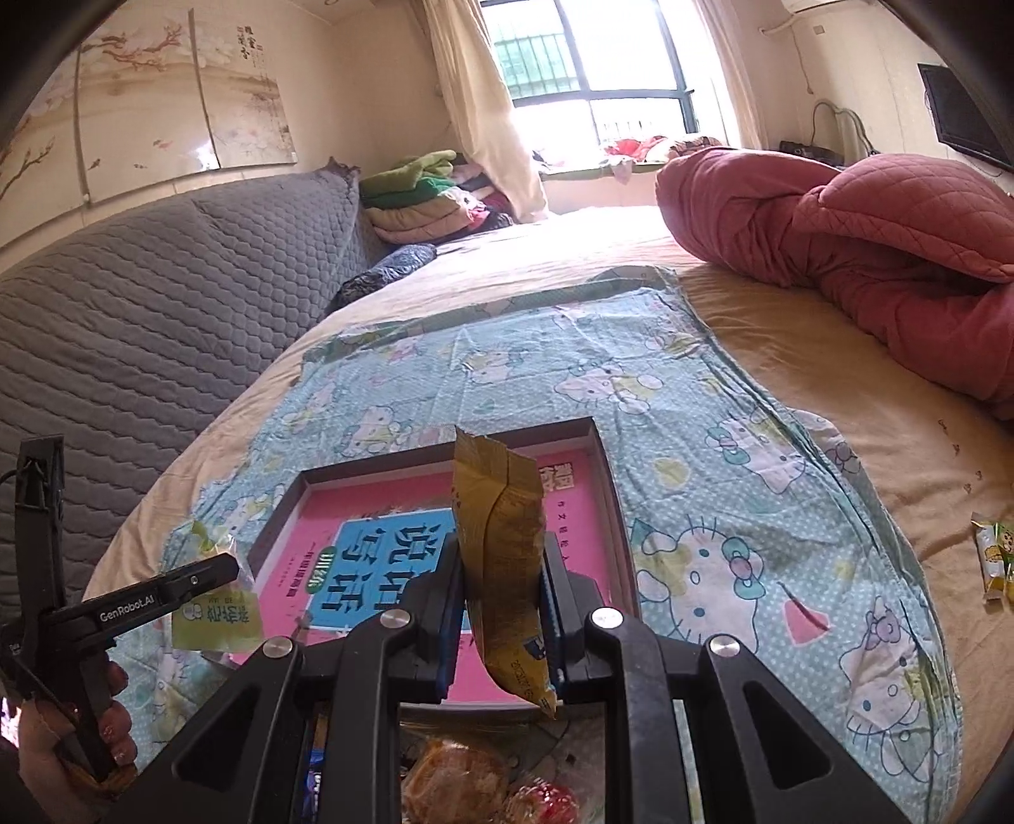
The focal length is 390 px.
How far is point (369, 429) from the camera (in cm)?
46.4
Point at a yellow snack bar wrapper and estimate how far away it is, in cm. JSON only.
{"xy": [498, 485], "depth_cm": 9.5}
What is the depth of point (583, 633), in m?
0.073
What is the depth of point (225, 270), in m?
0.749
